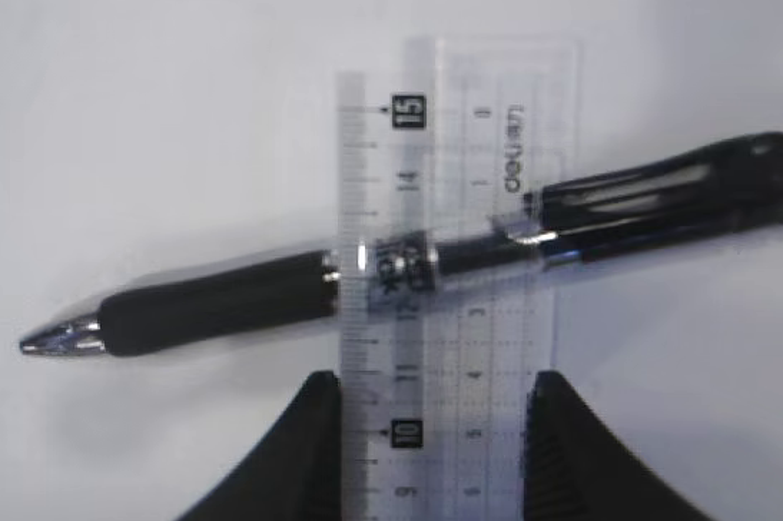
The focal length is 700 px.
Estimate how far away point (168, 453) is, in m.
0.134
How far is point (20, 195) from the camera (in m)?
0.123
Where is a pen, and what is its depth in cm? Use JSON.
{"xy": [757, 179], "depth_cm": 11.5}
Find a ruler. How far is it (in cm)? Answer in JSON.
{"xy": [450, 139], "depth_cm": 11.4}
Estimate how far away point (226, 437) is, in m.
0.133
